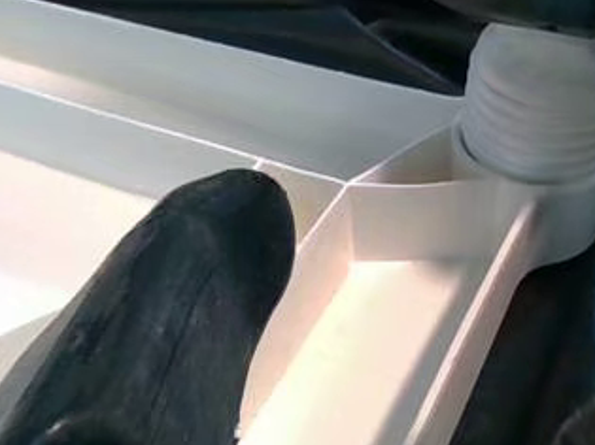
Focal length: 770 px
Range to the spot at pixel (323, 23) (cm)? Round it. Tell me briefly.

Estimated at 32 cm.

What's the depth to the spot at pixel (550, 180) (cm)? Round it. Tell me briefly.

22 cm or so.

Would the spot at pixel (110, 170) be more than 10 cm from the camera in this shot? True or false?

True

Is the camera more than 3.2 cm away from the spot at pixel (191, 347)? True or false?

True

